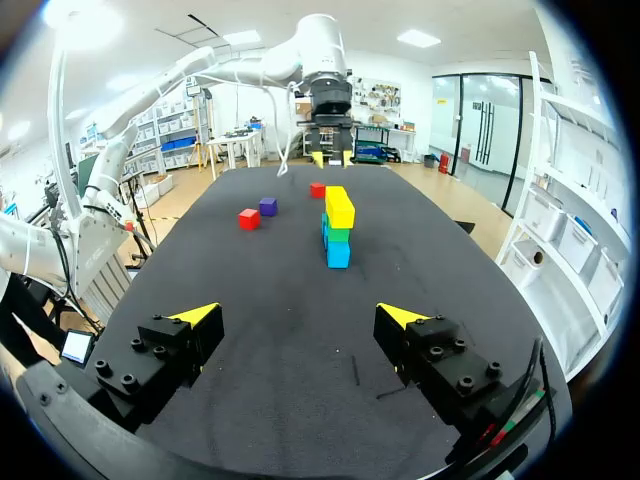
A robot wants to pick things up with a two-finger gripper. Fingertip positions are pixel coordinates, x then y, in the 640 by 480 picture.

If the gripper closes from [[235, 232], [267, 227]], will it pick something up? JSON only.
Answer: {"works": false, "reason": "slips"}

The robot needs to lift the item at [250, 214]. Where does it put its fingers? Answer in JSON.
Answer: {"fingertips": [[235, 225], [265, 220]]}

